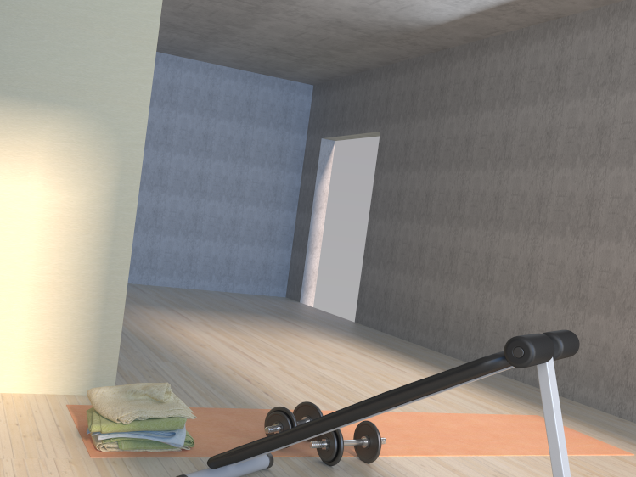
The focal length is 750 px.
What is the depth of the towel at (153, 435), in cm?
306.6
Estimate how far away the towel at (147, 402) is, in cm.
306.9
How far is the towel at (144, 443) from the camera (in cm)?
309.0
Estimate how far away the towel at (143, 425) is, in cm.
304.6
